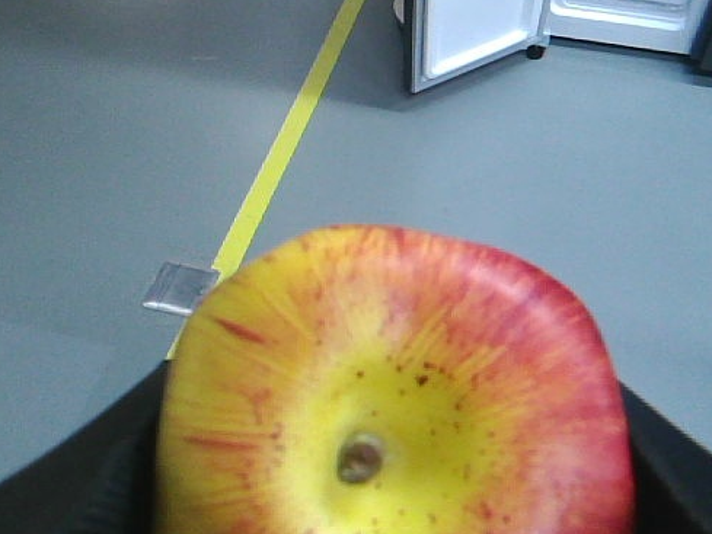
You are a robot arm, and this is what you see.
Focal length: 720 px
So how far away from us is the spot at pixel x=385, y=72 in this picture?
around 1.80 metres
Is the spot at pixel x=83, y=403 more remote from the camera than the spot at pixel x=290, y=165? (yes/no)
no
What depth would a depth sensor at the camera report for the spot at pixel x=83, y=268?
around 1.50 metres
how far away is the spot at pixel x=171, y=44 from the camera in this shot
around 1.91 metres
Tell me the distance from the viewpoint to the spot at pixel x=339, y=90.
around 1.77 metres
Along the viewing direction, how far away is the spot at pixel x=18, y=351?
around 1.39 metres
